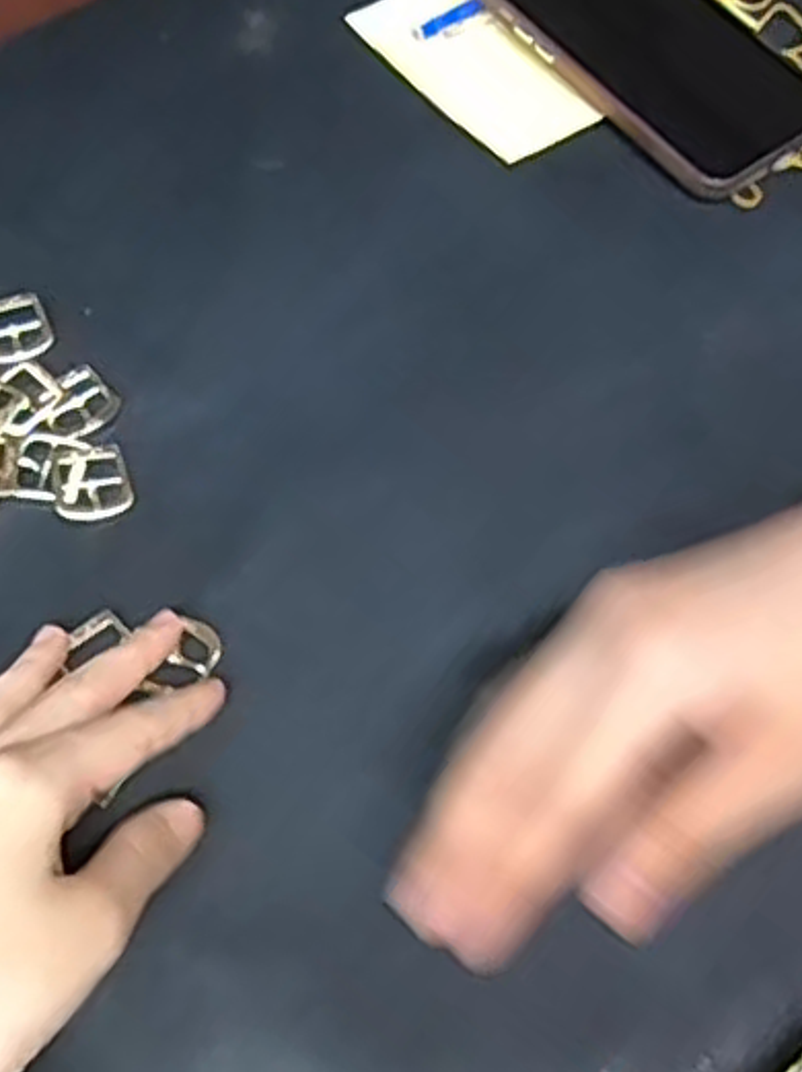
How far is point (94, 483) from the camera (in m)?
0.398
